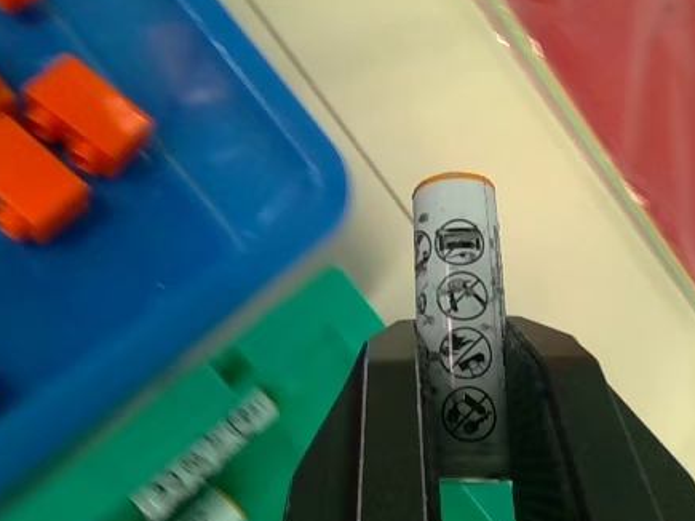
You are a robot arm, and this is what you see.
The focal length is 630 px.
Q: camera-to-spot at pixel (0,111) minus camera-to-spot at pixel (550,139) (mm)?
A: -130mm.
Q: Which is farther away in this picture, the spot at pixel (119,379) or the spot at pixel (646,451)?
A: The spot at pixel (119,379).
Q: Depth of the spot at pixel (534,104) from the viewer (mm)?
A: 316mm.
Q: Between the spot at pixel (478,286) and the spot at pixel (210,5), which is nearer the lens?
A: The spot at pixel (478,286).
